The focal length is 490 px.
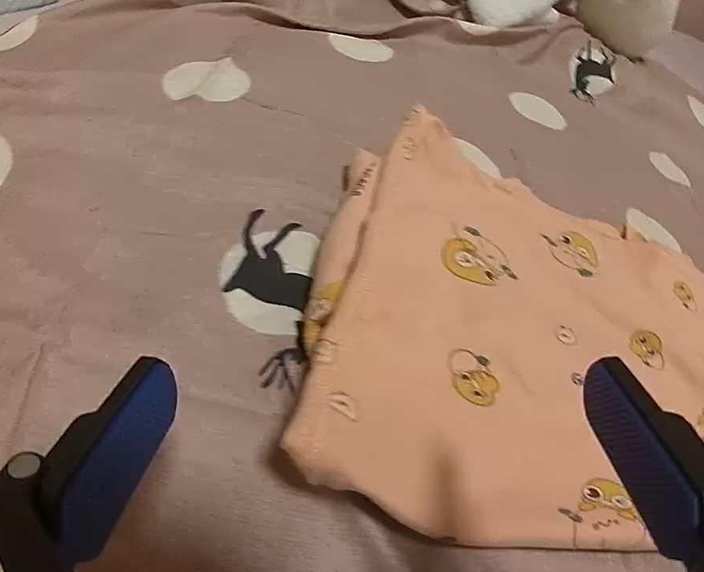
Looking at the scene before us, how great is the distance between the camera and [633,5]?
0.466 metres

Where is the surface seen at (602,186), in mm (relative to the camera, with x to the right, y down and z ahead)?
(219, -83, 380)

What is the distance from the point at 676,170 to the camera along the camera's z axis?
470mm

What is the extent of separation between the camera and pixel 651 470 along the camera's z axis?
73 mm

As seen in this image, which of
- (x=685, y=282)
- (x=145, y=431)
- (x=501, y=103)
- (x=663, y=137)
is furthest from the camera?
(x=663, y=137)

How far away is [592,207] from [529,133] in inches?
3.83

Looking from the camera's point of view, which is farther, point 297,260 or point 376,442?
point 297,260

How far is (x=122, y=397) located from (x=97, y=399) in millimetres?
73

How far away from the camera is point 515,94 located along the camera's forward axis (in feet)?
1.475

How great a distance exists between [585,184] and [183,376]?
344mm

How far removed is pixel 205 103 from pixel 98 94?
6.9cm

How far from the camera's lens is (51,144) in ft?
0.711

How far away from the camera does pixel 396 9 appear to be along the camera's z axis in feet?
1.527

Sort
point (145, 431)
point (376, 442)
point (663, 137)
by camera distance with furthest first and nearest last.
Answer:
point (663, 137)
point (376, 442)
point (145, 431)

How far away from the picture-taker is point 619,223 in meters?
0.346

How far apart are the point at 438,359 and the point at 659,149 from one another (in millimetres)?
491

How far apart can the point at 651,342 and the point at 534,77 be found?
386mm

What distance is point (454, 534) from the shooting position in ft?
0.493

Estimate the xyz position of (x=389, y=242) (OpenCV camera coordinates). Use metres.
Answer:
(0.017, -0.019, 0.214)

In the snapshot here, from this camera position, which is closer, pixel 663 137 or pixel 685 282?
pixel 685 282

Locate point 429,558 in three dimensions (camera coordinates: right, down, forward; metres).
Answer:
(0.024, 0.094, 0.147)

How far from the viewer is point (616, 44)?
0.529m

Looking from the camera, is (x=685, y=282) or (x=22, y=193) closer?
(x=22, y=193)
